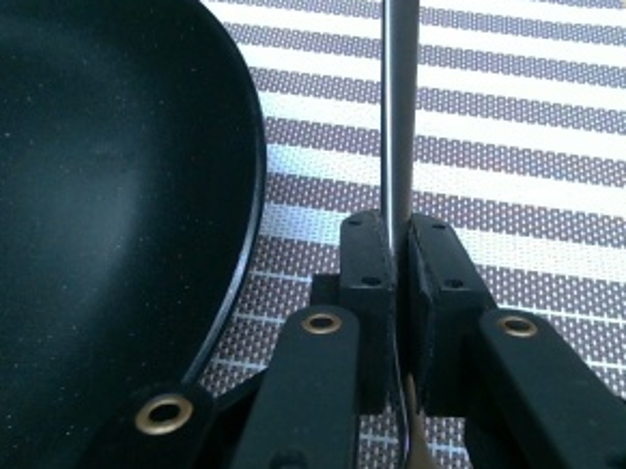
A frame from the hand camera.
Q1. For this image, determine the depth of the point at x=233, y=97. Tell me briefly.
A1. The distance from the camera to the point at x=233, y=97 is 0.131 m.

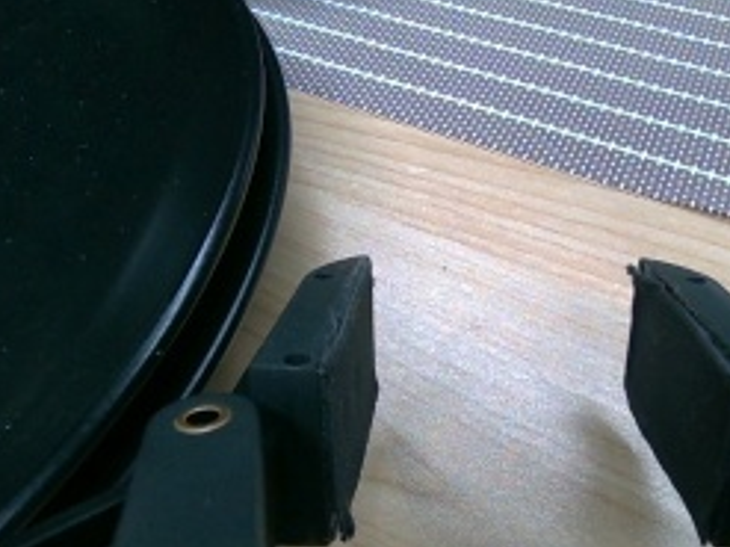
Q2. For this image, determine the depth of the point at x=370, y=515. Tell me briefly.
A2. The distance from the camera to the point at x=370, y=515 is 0.107 m.

